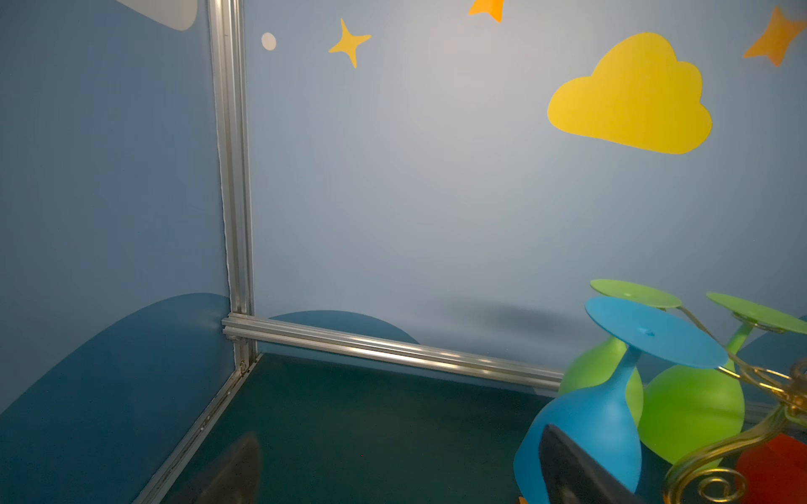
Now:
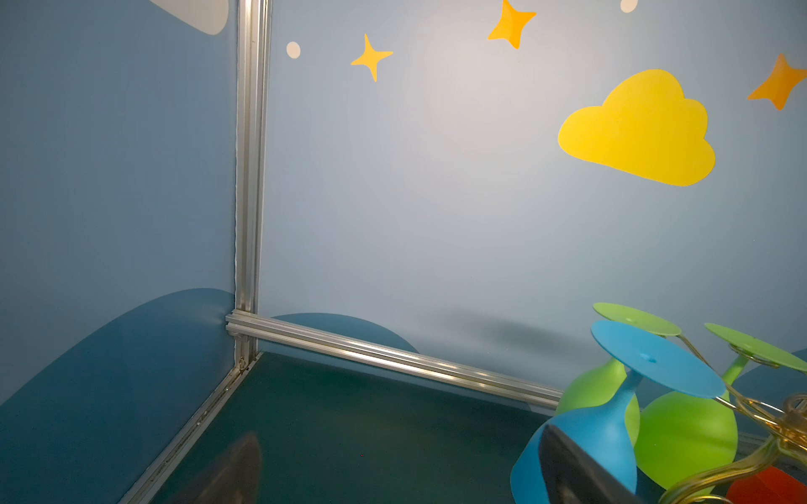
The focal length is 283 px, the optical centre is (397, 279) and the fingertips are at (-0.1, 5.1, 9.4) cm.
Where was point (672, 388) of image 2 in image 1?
[674, 362]
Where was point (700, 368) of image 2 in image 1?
[701, 339]
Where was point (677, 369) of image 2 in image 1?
[677, 342]
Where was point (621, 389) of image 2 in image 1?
[620, 366]
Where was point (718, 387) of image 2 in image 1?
[721, 357]
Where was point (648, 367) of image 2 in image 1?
[647, 342]
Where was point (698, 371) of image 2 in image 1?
[699, 342]
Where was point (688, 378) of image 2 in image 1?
[689, 350]
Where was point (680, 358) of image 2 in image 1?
[681, 330]
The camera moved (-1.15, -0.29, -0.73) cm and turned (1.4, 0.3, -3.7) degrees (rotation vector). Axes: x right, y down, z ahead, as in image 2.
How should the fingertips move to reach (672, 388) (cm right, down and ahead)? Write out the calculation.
In image 1: (674, 362)
Lens distortion: small
Without the rotation = (674, 362) rotated by (-1.4, -0.3, 3.7) degrees = (667, 387)
Parallax in x = 667 - 672 = -5 px, too small to triangulate
Estimated depth ≈ 16.9 cm
Right of the camera ≈ 16.5 cm
Down from the camera ≈ 6.0 cm
Offset = (right, down, depth) - fingertips = (16.5, 6.0, 16.9) - (-0.1, 5.1, 9.4) = (16.6, 0.9, 7.5) cm
Would closing now pinch that exact spot? no
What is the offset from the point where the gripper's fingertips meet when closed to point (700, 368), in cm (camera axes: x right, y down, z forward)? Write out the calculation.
In image 1: (701, 339)
Lens distortion: small
Without the rotation = (701, 339) rotated by (-1.4, -0.3, 3.7) degrees = (695, 365)
Parallax in x = 695 - 700 = -5 px, too small to triangulate
Estimated depth ≈ 19.2 cm
Right of the camera ≈ 20.6 cm
Down from the camera ≈ 5.5 cm
Offset = (right, down, depth) - fingertips = (20.6, 5.5, 19.2) - (-0.1, 5.1, 9.4) = (20.7, 0.4, 9.8) cm
Would closing now pinch that exact spot? no
